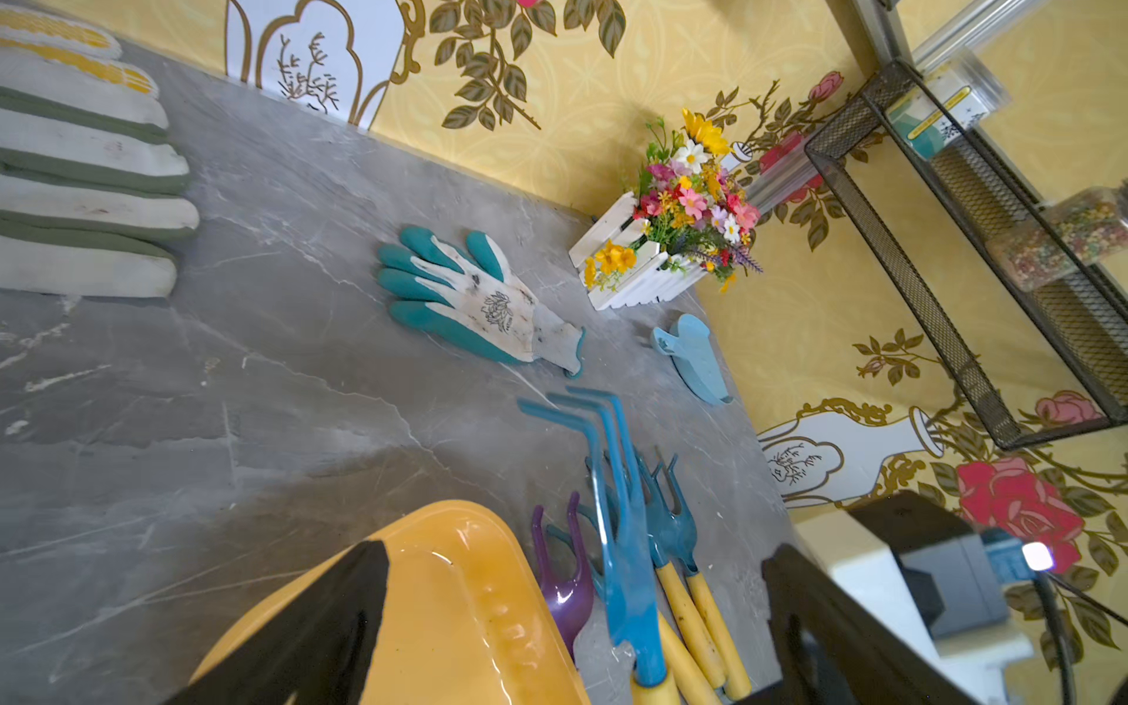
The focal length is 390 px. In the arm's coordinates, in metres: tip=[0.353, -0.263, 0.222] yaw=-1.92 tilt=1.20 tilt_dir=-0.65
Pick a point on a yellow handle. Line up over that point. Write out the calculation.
Yellow handle: at (738, 677)
Spot straight below the gripper: (346, 615)
Error right in the image ≈ 0.350 m
Error up in the image ≈ -0.035 m
Image right, in the arm's axes = (cos(yaw), sin(yaw)) = (cos(-1.92), sin(-1.92)) = (-0.342, -0.940)
Image up, in the arm's axes = (-sin(yaw), cos(yaw)) = (0.940, -0.342)
Move = error right * image right + error up * image up = 0.350 * (-0.342, -0.940) + (-0.035) * (0.940, -0.342) = (-0.153, -0.317) m
New position = tip + move = (0.353, -0.263) + (-0.153, -0.317) = (0.200, -0.580) m
Distance to move = sqrt((-0.153)^2 + (-0.317)^2) = 0.352 m
Lined up before the move (within 0.02 m)? 0.352 >= 0.02, so no
